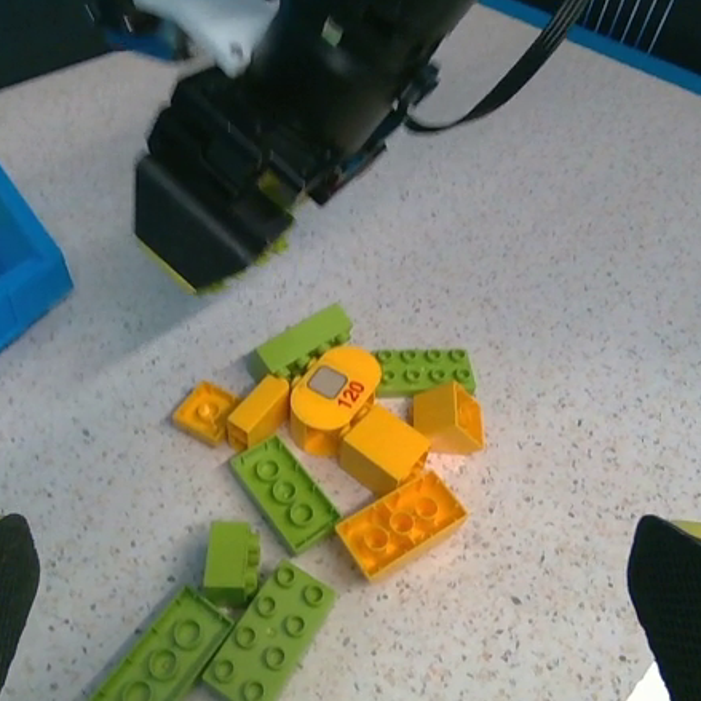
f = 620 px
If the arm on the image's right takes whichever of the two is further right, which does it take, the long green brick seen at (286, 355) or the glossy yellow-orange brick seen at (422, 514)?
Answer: the glossy yellow-orange brick
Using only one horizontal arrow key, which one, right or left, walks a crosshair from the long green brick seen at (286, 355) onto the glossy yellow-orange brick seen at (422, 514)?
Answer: right
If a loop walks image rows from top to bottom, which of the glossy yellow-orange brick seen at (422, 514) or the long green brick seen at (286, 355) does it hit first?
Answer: the long green brick
